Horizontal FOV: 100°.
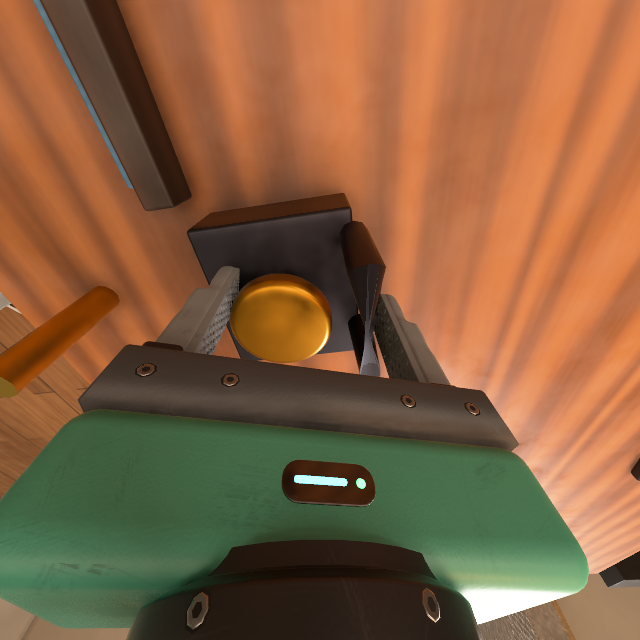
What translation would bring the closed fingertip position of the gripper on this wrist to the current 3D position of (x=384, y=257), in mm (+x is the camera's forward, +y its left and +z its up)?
(30, -54, 30)

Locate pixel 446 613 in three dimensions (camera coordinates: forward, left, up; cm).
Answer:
(3.8, -1.8, -4.3)

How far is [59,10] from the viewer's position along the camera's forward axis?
4.08 inches

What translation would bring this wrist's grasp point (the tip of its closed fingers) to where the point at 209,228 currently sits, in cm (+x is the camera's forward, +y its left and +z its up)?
(-2.2, 5.3, 3.4)

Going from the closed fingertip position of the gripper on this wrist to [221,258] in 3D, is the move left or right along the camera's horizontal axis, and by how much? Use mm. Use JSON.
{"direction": "left", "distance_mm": 50}

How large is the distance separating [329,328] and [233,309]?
0.168ft

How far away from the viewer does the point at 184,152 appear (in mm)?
155

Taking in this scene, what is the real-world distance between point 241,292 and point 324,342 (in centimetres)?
5.2

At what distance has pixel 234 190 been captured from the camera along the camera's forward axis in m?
0.167

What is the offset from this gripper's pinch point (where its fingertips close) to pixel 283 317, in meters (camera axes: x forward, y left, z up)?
(-0.025, 0.013, -0.014)

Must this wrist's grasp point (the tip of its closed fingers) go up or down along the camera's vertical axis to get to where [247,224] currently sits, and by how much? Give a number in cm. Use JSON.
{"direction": "up", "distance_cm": 3.5}

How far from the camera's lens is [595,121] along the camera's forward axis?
148mm

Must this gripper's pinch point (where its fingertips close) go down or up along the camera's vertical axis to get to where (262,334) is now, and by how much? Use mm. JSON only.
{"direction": "down", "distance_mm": 23}

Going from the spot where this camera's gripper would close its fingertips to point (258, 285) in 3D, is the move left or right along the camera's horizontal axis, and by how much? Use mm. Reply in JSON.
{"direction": "left", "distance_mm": 24}

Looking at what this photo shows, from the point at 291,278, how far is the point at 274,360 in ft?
0.172

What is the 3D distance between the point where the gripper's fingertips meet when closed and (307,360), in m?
0.105

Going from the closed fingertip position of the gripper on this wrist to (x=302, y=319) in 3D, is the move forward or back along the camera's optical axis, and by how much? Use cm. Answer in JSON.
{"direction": "back", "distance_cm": 2.4}

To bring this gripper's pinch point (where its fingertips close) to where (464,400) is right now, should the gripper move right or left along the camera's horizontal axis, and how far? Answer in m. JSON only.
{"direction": "right", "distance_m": 0.051}

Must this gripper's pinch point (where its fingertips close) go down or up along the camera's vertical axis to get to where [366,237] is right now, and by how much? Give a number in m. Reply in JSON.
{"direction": "up", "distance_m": 0.023}

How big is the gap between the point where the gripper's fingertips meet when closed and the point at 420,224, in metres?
0.091
